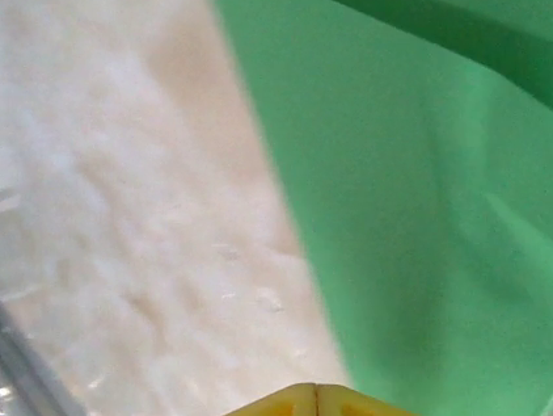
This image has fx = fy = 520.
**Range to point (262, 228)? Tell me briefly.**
Relative to the camera, point (262, 228) sits at a depth of 115 millimeters.

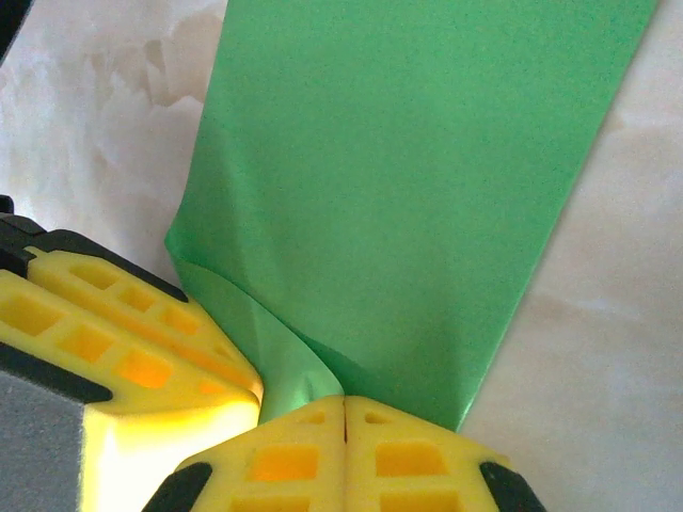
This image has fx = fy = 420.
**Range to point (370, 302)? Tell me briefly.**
Relative to the camera, point (370, 302) sits at a depth of 92 millimeters.

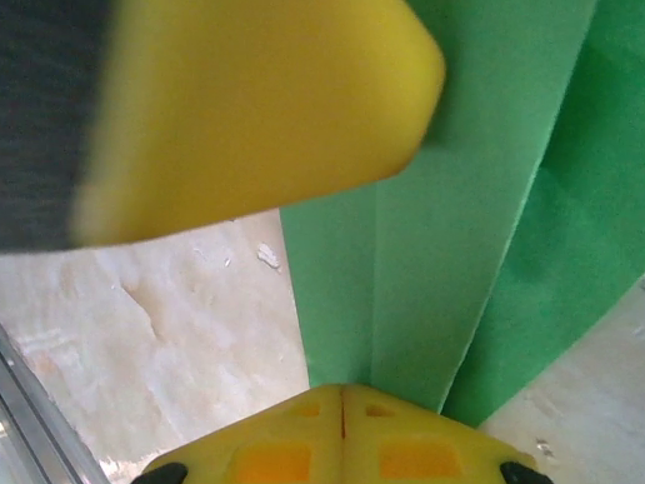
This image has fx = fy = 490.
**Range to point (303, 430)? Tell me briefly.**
Relative to the camera, point (303, 430) sits at a depth of 74 millimeters.

